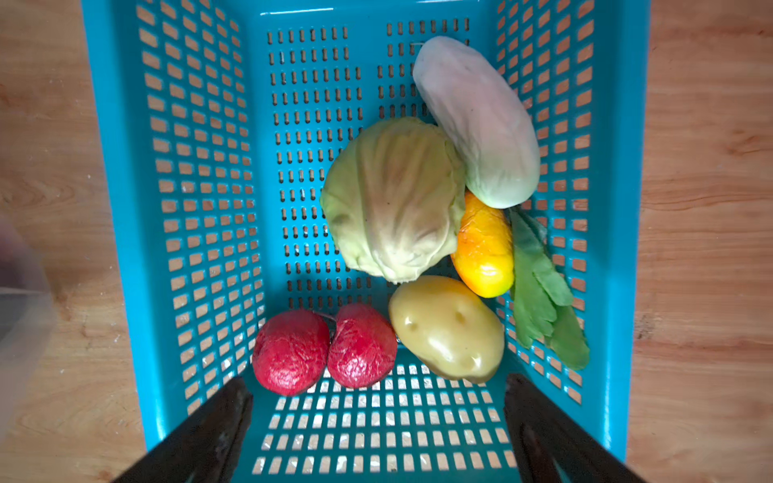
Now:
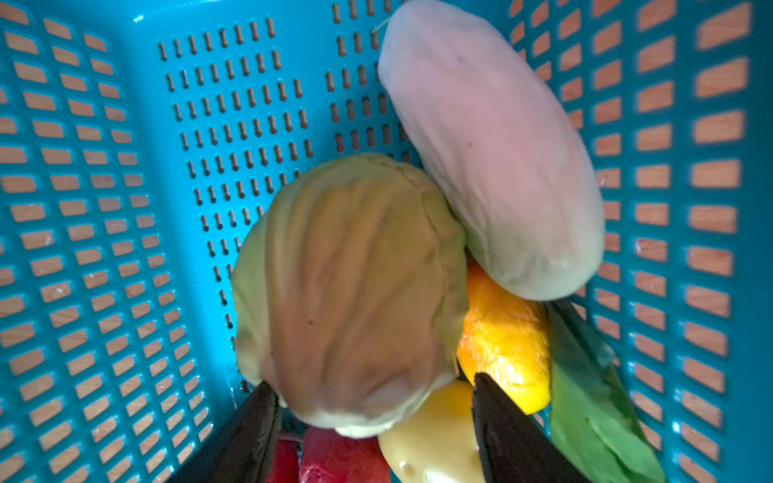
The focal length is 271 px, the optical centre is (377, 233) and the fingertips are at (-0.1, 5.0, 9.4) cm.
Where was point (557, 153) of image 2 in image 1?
[517, 118]
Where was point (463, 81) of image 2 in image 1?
[468, 79]
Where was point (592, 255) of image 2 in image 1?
[534, 174]
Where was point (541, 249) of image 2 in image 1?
[507, 168]
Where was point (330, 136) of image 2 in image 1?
[376, 107]
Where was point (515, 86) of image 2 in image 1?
[496, 84]
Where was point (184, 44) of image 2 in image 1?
[285, 35]
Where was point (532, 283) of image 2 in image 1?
[501, 191]
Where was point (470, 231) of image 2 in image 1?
[467, 163]
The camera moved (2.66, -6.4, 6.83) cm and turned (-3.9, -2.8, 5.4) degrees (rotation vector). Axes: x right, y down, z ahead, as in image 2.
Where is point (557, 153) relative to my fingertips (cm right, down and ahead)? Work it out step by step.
Match in image 1: (517, 118)
Lens distortion: small, but non-square pixels can throw off triangulation
Estimated depth ≈ 8.5 cm
Right of the camera = (x - centre x) × depth / focal length = (557 - 377) × 8.5 / 271 = 5.6 cm
Down from the camera = (y - centre y) × depth / focal length = (153 - 233) × 8.5 / 271 = -2.5 cm
From the fingertips = (right, down, depth) - fingertips = (5.6, -2.5, 8.5) - (-0.1, 5.0, 9.4) = (5.7, -7.5, -0.9) cm
Between the fingers? no
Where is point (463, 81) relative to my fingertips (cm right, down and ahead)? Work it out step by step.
Match in image 1: (468, 79)
Lens distortion: small, but non-square pixels can throw off triangulation
Estimated depth ≈ 9.5 cm
Right of the camera ≈ 3.0 cm
Down from the camera ≈ -5.0 cm
From the fingertips = (right, down, depth) - fingertips = (3.0, -5.0, 9.5) - (-0.1, 5.0, 9.4) = (3.1, -10.0, 0.1) cm
Between the fingers? no
